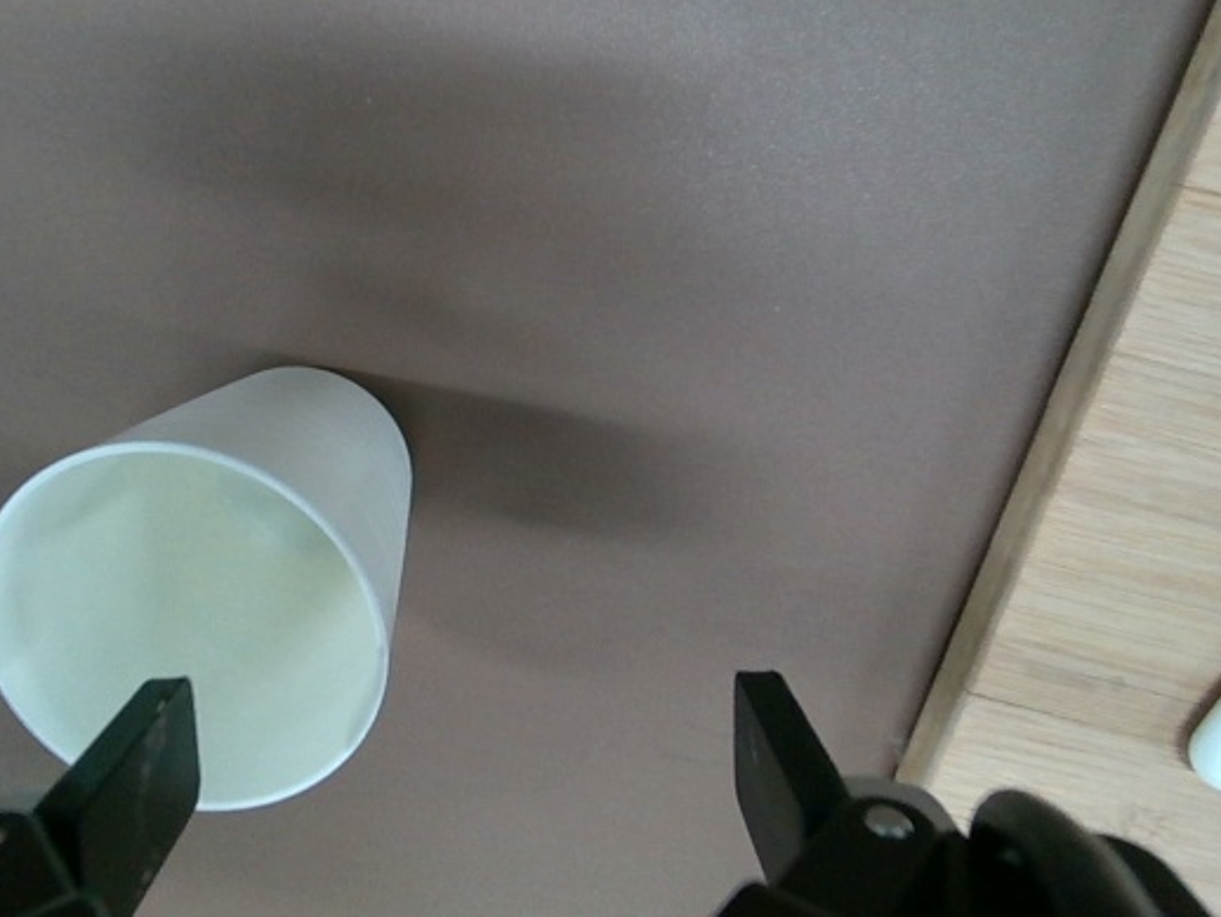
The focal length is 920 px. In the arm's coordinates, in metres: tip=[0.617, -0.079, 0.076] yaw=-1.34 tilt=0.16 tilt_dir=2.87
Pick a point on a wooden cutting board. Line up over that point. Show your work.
Wooden cutting board: pixel (1123, 588)
Spot straight below the gripper: (502, 506)
Offset right in the picture ≈ 0.151 m
Offset up in the picture ≈ -0.012 m
Picture right, in the arm's axes = (cos(yaw), sin(yaw)) = (cos(-1.34), sin(-1.34)) = (0.229, -0.973)
Picture up, in the arm's axes = (-sin(yaw), cos(yaw)) = (0.973, 0.229)
Move = offset right × picture right + offset up × picture up = 0.151 × (0.229, -0.973) + (-0.012) × (0.973, 0.229) = (0.023, -0.150) m
Goal = tip + move = (0.617, -0.079) + (0.023, -0.150) = (0.640, -0.229) m
Distance to move = √(0.023² + (-0.150)²) = 0.152 m
Lined up before moving (within 0.02 m)? 0.152 ≥ 0.02, so no
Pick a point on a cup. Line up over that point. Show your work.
Cup: pixel (269, 541)
Spot straight below the gripper: (502, 506)
Offset right in the picture ≈ -0.062 m
Offset up in the picture ≈ -0.009 m
Picture right, in the arm's axes = (cos(yaw), sin(yaw)) = (cos(-1.34), sin(-1.34)) = (0.229, -0.973)
Picture up, in the arm's axes = (-sin(yaw), cos(yaw)) = (0.973, 0.229)
Move = offset right × picture right + offset up × picture up = -0.062 × (0.229, -0.973) + (-0.009) × (0.973, 0.229) = (-0.023, 0.058) m
Goal = tip + move = (0.617, -0.079) + (-0.023, 0.058) = (0.594, -0.021) m
Distance to move = √((-0.023)² + 0.058²) = 0.062 m
Lined up before moving (within 0.02 m)? 0.062 ≥ 0.02, so no
